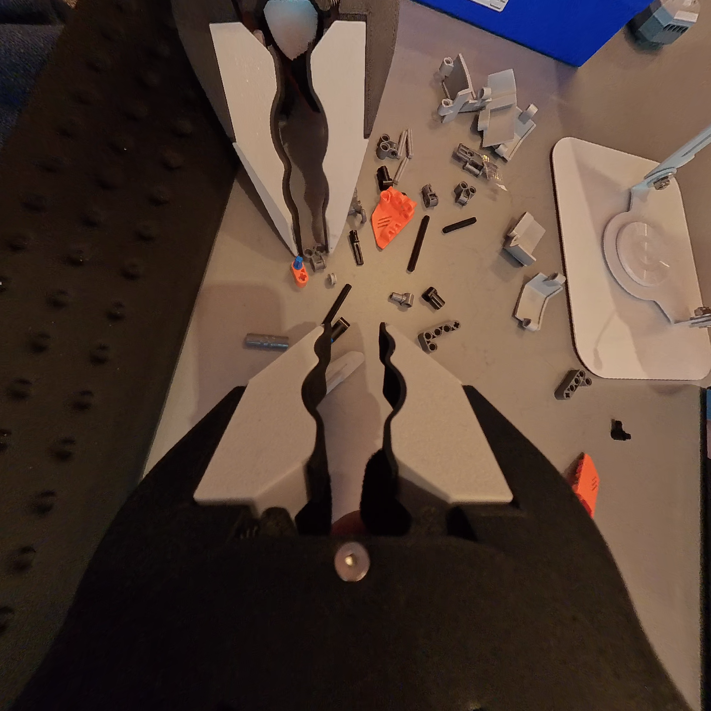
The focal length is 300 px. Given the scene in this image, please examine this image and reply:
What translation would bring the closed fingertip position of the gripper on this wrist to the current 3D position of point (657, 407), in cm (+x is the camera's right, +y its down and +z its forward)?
(26.4, 6.0, 10.9)

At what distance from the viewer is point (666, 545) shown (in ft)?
0.785

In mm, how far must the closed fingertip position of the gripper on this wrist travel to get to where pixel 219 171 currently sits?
123

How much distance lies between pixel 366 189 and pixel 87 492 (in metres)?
0.237

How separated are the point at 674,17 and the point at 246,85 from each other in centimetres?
48.3

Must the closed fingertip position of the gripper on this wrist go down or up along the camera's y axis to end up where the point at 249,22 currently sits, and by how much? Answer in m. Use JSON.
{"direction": "up", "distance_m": 0.131}

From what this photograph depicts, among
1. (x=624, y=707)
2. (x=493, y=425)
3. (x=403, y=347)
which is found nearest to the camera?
(x=624, y=707)

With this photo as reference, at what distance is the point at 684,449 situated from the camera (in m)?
0.262

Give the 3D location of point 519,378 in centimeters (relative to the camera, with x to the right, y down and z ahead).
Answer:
(12.5, 1.8, 22.8)

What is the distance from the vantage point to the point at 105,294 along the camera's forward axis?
144mm

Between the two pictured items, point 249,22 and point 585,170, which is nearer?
point 249,22

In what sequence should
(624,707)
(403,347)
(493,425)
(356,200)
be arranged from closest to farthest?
(624,707) < (493,425) < (403,347) < (356,200)

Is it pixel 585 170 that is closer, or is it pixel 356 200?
pixel 356 200

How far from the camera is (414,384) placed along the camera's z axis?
0.309ft

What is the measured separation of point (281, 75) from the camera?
0.453ft

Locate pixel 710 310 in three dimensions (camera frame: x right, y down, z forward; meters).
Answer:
(0.305, -0.039, 0.256)

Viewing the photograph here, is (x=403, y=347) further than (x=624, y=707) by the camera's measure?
Yes

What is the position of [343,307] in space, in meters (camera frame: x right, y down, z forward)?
(-0.008, -0.032, 0.199)

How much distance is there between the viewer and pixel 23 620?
4.62 inches

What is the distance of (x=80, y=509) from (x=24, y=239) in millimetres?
126

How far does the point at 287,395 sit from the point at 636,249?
1.130 ft

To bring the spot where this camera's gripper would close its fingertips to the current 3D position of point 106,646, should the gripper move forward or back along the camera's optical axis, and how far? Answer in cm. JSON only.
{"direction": "back", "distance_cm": 11.2}

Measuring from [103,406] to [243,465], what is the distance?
112mm

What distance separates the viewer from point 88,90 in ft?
0.511

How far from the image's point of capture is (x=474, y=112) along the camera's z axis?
0.258m

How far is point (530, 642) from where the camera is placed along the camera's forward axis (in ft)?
0.135

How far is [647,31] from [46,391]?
0.623 metres
